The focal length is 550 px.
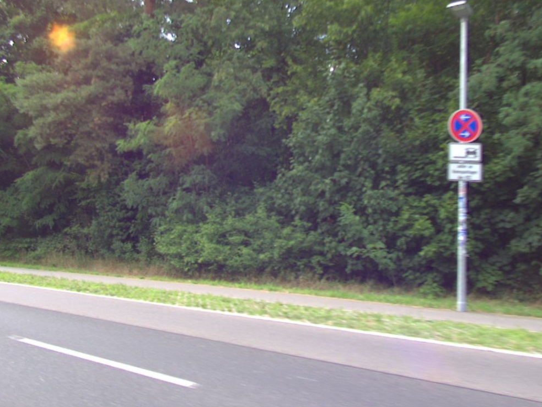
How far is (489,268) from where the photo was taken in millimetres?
13049

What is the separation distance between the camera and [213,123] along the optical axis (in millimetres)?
16460

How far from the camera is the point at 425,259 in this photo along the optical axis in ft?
44.0

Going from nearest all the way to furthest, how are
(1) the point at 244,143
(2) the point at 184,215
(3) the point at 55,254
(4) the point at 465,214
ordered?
1. (4) the point at 465,214
2. (2) the point at 184,215
3. (1) the point at 244,143
4. (3) the point at 55,254

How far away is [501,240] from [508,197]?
1.23 meters

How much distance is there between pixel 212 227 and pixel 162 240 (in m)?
2.06

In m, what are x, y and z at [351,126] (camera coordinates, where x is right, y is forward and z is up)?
(2.34, 16.46, 2.21)

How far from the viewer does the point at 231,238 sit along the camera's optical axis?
50.9 ft

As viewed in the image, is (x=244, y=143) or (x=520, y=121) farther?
(x=244, y=143)

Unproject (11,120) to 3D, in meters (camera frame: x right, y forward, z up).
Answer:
(-12.99, 26.75, 4.04)

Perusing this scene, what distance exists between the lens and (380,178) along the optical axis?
1481cm

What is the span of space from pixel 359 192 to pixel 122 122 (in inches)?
386

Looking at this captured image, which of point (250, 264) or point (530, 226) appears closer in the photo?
point (530, 226)

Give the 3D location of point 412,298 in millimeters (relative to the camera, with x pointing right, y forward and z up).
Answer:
(3049, 12177, -2004)

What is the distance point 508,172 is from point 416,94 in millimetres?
3560

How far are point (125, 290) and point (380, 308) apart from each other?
541cm

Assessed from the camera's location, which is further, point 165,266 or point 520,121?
point 165,266

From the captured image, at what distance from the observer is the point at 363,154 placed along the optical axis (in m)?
14.4

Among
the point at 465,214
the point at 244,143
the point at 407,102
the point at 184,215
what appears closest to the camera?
the point at 465,214

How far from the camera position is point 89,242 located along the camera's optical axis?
2250 centimetres

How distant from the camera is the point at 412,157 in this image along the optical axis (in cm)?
1397

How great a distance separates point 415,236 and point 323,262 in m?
2.62

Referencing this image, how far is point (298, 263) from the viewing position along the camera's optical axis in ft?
49.2
